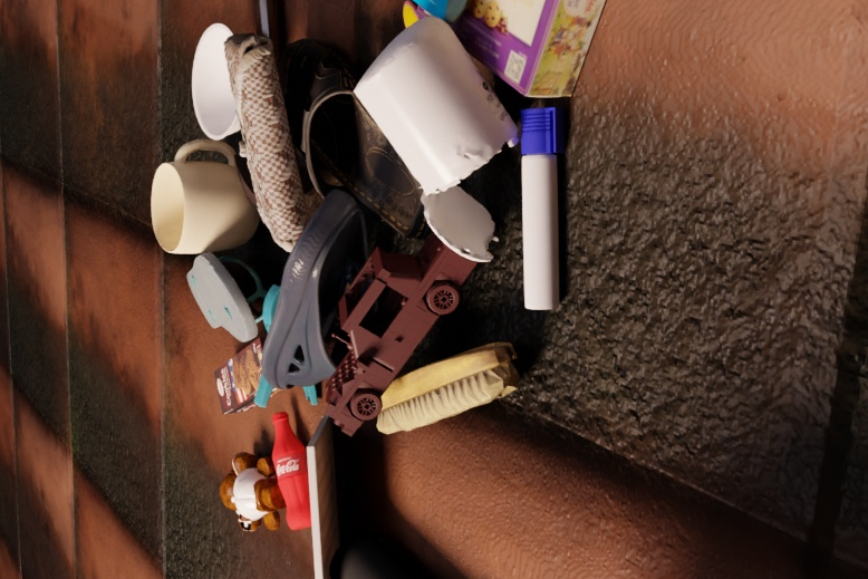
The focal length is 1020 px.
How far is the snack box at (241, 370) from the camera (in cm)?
111.8
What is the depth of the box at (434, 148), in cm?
70.6
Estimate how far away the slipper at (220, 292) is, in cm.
111.2
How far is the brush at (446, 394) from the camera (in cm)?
78.6
